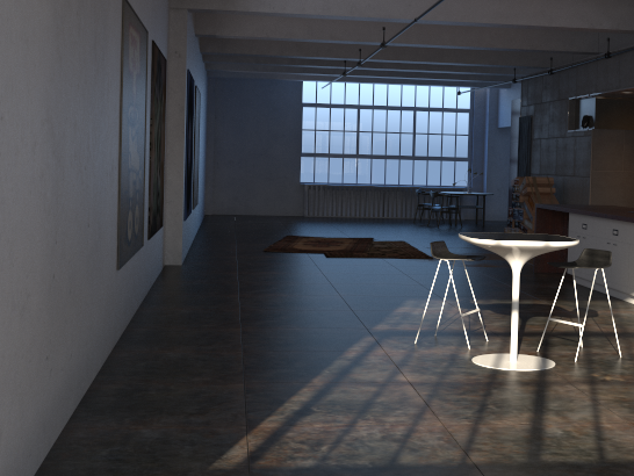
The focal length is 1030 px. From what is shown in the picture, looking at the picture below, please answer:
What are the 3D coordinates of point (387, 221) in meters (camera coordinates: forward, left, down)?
(25.95, -1.78, -0.43)

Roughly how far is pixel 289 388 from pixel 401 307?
157 inches

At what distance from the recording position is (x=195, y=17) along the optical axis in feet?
54.7

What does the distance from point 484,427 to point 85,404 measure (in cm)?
234

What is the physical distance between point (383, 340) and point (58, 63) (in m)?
4.21

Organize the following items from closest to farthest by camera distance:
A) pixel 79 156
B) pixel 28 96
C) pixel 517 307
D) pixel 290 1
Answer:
pixel 28 96 → pixel 79 156 → pixel 517 307 → pixel 290 1

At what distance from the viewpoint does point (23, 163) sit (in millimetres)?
4366

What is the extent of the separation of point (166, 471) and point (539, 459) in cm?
184

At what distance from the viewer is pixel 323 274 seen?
13.4 metres

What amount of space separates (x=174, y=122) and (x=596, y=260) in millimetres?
7450

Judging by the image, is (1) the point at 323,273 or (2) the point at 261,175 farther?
(2) the point at 261,175

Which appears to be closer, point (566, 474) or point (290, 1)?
point (566, 474)

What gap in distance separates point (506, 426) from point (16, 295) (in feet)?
9.39

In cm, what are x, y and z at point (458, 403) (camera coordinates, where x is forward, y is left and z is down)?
(635, -87, 102)

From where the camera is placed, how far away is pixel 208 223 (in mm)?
23294

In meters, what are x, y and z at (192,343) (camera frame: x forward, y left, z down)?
(8.28, 0.98, 0.83)

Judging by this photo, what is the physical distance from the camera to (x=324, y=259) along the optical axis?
15.4 meters

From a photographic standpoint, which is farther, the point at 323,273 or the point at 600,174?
the point at 600,174

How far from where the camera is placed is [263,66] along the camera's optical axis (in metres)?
23.4

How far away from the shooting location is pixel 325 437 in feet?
18.2

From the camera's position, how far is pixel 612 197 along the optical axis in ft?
55.8

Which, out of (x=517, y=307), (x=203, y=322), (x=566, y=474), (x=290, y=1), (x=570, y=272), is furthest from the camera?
(x=290, y=1)

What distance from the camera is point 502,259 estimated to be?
52.8ft
